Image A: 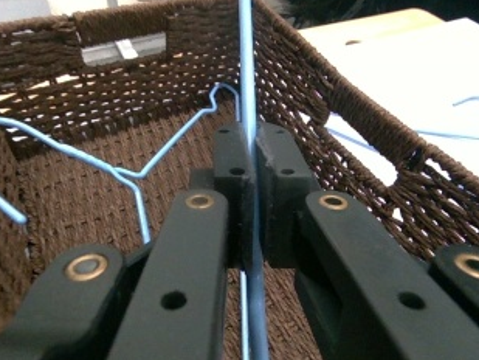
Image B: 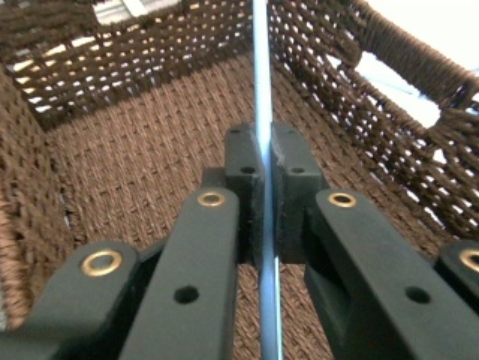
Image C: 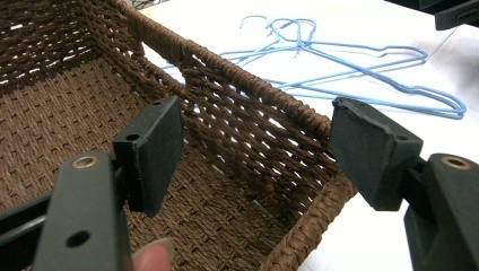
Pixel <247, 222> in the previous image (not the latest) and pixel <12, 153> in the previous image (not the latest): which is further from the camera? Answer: Pixel <12, 153> in the previous image (not the latest).
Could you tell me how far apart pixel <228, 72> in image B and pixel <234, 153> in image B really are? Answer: Roughly 27.2 centimetres.
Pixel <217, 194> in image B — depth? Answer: Roughly 8.2 centimetres.
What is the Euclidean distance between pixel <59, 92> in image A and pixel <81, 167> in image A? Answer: Roughly 7.0 centimetres.
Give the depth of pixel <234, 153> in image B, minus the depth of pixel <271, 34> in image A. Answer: -22.1 centimetres.
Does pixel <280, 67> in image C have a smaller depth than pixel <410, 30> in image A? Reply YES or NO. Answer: YES.
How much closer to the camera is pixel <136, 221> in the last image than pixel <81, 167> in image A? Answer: 10.8 centimetres.
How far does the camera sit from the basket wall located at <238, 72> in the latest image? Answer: Roughly 15.6 centimetres.
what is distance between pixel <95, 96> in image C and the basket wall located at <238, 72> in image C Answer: Roughly 22.4 centimetres.
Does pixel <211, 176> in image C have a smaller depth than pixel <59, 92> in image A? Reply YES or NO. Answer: YES.
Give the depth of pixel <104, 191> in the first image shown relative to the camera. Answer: Roughly 29.5 centimetres.
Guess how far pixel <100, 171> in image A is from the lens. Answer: Roughly 30.9 centimetres.
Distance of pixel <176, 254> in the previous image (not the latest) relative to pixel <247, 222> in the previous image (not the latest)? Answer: Roughly 3.1 centimetres.
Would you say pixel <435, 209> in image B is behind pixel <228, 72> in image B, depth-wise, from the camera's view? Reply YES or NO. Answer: NO.
